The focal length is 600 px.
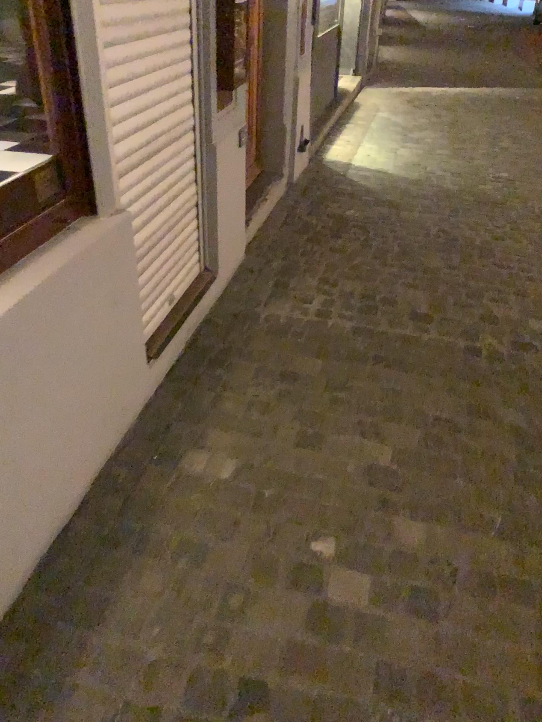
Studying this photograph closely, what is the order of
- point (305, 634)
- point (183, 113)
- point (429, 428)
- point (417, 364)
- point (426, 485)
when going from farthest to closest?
point (417, 364) > point (183, 113) > point (429, 428) > point (426, 485) > point (305, 634)

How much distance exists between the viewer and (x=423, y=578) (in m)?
1.51

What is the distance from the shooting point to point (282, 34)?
11.7ft

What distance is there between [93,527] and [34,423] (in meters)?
0.38

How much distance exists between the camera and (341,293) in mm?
2814

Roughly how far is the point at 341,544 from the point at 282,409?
0.59 metres

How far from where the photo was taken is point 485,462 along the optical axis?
1.89 m

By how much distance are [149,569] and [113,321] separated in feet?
2.23

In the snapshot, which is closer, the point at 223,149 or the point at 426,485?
the point at 426,485

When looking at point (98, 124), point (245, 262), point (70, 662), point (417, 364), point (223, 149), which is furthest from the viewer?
point (245, 262)

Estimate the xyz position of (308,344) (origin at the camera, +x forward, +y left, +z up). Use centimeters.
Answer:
(241, -15, 4)

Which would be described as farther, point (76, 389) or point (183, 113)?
point (183, 113)

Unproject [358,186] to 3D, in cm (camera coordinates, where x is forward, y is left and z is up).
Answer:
(426, -63, 119)

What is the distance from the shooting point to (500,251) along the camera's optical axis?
11.1 feet

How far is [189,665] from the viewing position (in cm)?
128

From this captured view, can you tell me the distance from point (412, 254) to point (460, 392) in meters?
1.28

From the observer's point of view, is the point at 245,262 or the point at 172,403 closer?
the point at 172,403

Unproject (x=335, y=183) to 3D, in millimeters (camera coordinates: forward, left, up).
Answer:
(4277, -473, 1218)

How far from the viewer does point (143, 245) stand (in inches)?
77.6

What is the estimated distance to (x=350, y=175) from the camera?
4480 mm

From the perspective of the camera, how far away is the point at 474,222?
3764mm

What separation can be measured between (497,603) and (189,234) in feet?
5.50

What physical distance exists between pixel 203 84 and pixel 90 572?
1.77 meters
